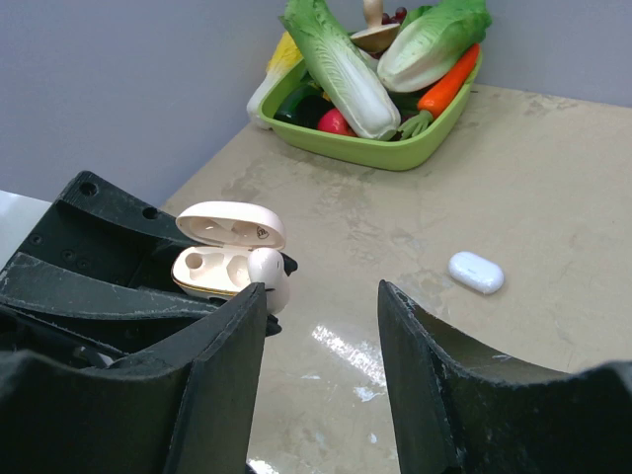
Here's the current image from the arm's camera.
> Checking: how far is the spot at pixel (x=128, y=97) from my camera right now? [cm]
66.9
> What's the distance to the spot at pixel (x=447, y=107) from the camera position? [cm]
56.4
> Is the spot at pixel (x=132, y=260) out past 30 centimeters from the camera? (yes/no)
no
